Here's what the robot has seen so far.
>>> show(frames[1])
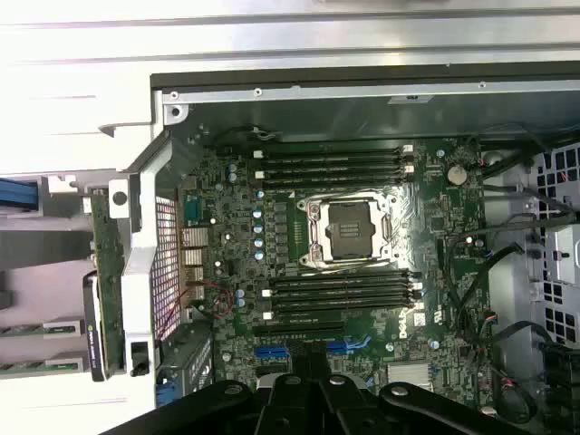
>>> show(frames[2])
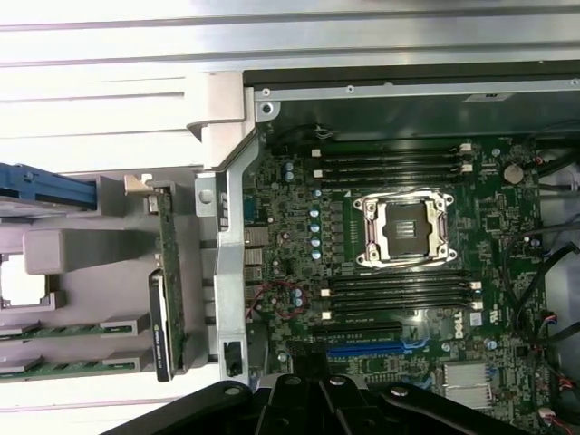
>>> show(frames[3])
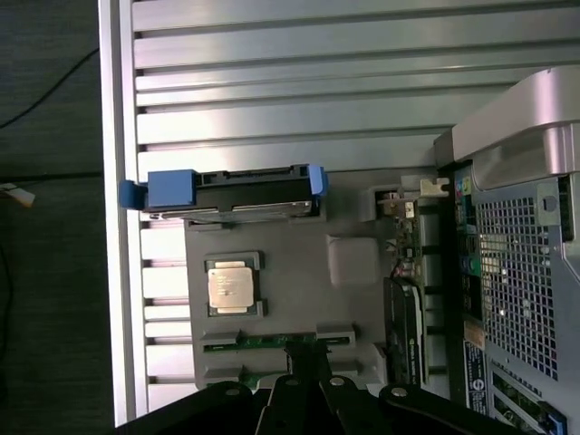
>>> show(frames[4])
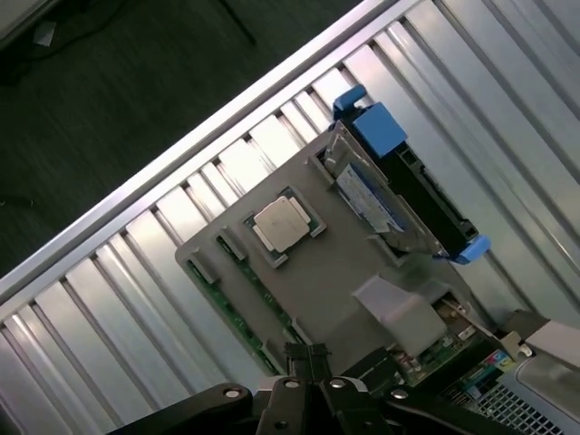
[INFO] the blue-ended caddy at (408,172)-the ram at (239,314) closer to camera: The blue-ended caddy.
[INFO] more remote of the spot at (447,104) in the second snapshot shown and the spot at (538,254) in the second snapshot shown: The spot at (538,254) in the second snapshot shown.
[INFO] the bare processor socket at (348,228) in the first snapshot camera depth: 35.9 cm.
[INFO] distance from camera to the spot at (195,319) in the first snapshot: 35.2 cm.
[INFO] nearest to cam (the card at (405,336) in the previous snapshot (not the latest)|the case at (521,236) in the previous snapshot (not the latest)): The case.
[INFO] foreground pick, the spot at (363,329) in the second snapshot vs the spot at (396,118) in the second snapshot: The spot at (396,118) in the second snapshot.
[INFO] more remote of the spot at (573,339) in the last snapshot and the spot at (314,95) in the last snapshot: The spot at (314,95) in the last snapshot.
